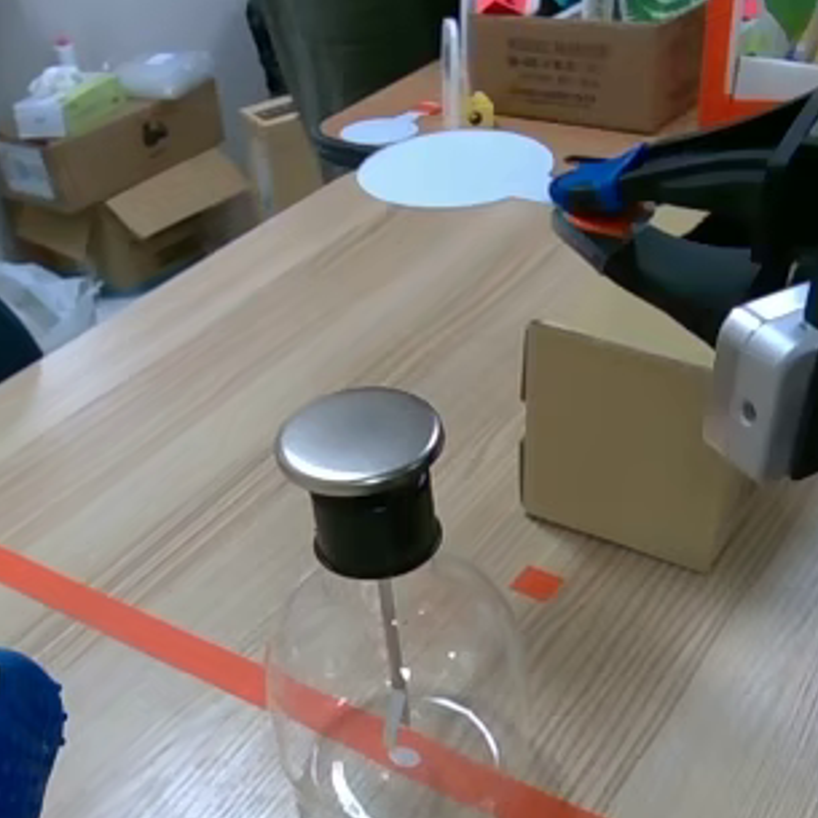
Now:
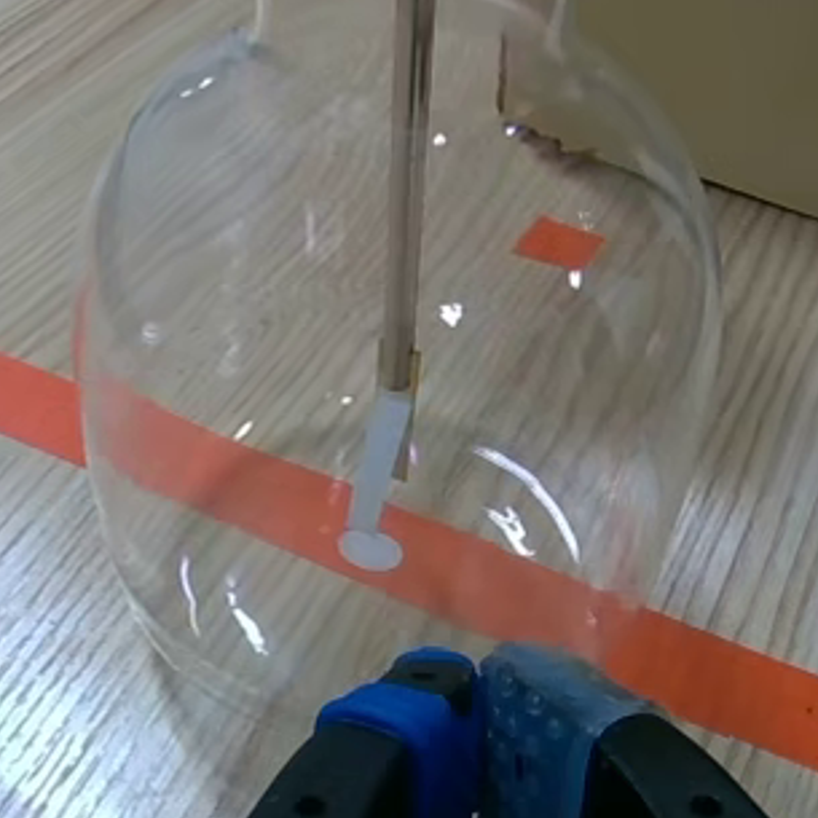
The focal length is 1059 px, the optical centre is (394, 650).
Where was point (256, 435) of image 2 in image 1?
[352, 700]
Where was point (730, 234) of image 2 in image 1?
[635, 579]
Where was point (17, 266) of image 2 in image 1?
[248, 607]
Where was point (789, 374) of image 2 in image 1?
[646, 664]
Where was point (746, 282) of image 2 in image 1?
[636, 609]
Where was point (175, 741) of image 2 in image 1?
out of view
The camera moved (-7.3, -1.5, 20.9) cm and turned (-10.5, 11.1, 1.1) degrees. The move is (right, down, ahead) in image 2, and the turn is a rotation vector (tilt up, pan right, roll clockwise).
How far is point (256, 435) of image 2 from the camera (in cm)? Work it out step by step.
In image 1: (352, 700)
Lens distortion: small
Corrected for the turn = (352, 700) rotated by (10.5, -11.1, -1.1) degrees = (140, 506)
Disparity in x = 140 - 256 = -116 px
Pixels from centre = 140 - 394 = -254 px
Depth = (focal length · move right - pixels from centre · move ahead) / disparity = (1059 · (-7.3) - (-254) · 20.9) / (-116) = (-7730.7 - (-5308.6)) / (-116) = -2422.1 / (-116) = 20.9 cm
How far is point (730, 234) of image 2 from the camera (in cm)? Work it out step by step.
In image 1: (635, 579)
Lens distortion: small
Corrected for the turn = (635, 579) rotated by (10.5, -11.1, -1.1) degrees = (426, 380)
Disparity in x = 426 - 730 = -304 px
Pixels from centre = 426 - 394 = 32 px
Depth = (focal length · move right - pixels from centre · move ahead) / disparity = (1059 · (-7.3) - 32 · 20.9) / (-304) = (-7730.7 - 668.8) / (-304) = -8399.5 / (-304) = 27.6 cm
